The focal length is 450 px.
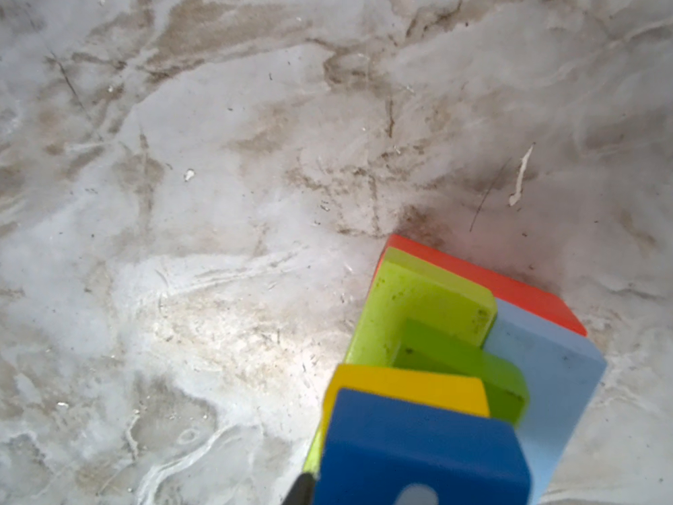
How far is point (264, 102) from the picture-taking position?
15.1cm

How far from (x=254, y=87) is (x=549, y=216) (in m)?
0.104

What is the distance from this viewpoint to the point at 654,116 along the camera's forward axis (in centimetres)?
12.6

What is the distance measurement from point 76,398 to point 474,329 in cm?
15.9

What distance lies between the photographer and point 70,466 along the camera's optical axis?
197mm

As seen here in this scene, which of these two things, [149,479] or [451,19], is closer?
[451,19]

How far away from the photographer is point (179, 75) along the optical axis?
0.510ft

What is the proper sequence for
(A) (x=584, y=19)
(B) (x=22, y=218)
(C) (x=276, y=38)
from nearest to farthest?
(A) (x=584, y=19) → (C) (x=276, y=38) → (B) (x=22, y=218)

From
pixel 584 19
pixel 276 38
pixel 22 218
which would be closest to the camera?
pixel 584 19

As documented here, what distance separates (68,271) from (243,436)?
0.279 ft

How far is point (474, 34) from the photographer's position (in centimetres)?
13.3

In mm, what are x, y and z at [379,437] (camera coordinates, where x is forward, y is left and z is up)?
(68, -7, -26)

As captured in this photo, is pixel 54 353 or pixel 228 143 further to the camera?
pixel 54 353

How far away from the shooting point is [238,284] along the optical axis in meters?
0.166

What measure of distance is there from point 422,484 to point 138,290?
13.8 centimetres

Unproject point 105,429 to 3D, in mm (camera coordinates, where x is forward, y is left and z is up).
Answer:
(190, 87, -63)

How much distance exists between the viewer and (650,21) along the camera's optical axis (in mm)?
121

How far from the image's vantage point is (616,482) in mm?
151

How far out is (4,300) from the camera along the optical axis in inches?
7.36

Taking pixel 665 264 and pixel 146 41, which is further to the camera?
pixel 146 41

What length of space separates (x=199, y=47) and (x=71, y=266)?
0.088 metres

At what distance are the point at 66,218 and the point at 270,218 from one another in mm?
74

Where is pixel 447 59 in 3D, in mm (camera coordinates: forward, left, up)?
(136, -35, 56)
